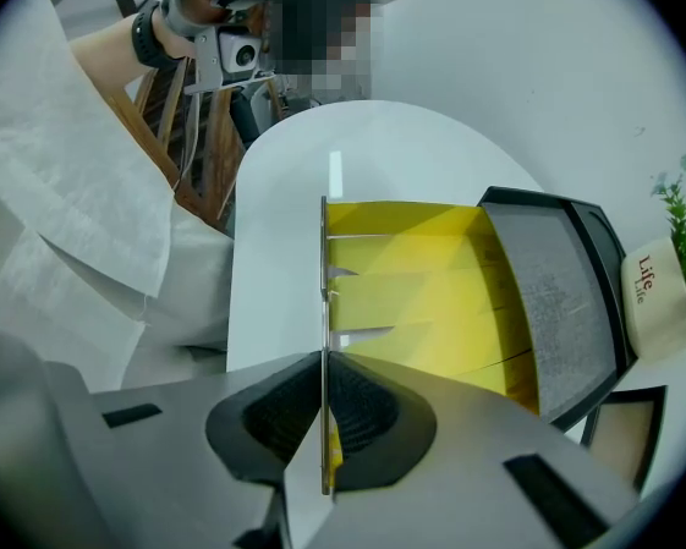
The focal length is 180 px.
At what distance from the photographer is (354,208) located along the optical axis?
0.496 ft

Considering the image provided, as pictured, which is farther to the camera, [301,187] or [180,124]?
[180,124]

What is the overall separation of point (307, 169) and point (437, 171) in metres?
0.208

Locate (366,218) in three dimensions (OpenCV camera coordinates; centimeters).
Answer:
(2.1, -4.9, 15.7)

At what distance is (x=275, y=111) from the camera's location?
4.713ft

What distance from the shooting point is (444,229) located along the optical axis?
0.166 metres

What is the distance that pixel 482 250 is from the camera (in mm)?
169

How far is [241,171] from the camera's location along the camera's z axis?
276 mm

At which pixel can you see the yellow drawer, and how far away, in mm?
[427,285], 155 mm

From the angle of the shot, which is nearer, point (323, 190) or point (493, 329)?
point (493, 329)

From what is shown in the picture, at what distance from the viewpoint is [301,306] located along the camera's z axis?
0.182 metres

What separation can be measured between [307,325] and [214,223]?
1072mm

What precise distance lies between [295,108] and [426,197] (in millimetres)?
2499

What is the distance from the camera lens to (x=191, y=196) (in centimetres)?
65.0

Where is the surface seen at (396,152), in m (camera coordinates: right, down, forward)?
(0.096, -0.210, 0.279)

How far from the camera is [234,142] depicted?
1110 mm

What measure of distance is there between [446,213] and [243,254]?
22.6cm

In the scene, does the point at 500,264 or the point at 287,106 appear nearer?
the point at 500,264
